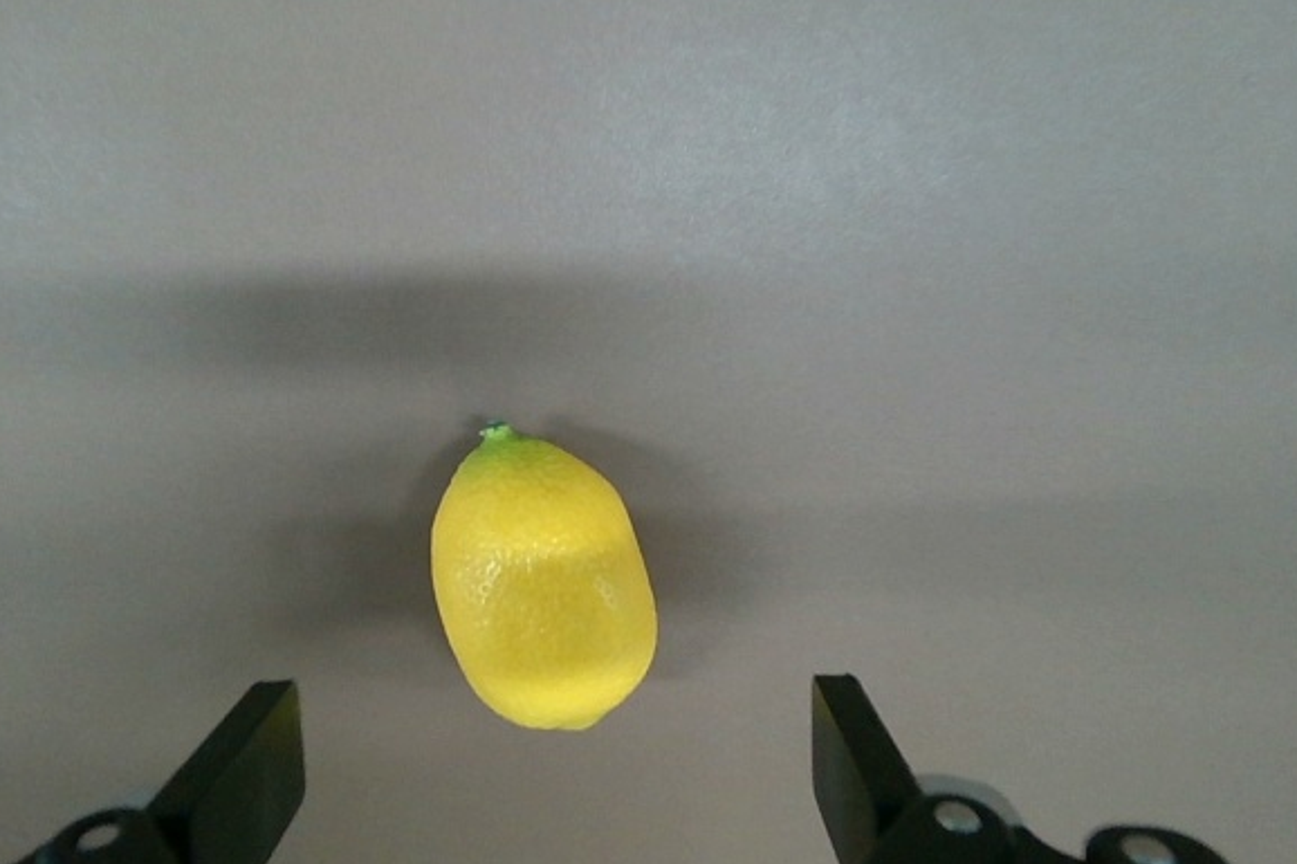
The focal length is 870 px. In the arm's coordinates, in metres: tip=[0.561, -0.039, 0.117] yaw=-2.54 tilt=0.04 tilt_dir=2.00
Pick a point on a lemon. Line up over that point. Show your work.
Lemon: at (544, 582)
Where the gripper would land: (573, 559)
Error right in the image ≈ -0.008 m
Error up in the image ≈ -0.006 m
Image right, in the arm's axes = (cos(yaw), sin(yaw)) = (cos(-2.54), sin(-2.54)) = (-0.824, -0.566)
Image up, in the arm's axes = (-sin(yaw), cos(yaw)) = (0.566, -0.824)
Move = error right * image right + error up * image up = -0.008 * (-0.824, -0.566) + (-0.006) * (0.566, -0.824) = (0.003, 0.009) m
Target = tip + move = (0.561, -0.039) + (0.003, 0.009) = (0.564, -0.030) m
Length of the move = sqrt(0.003^2 + 0.009^2) = 0.009 m
Lined up before moving (within 0.02 m)? 0.009 < 0.02, so yes
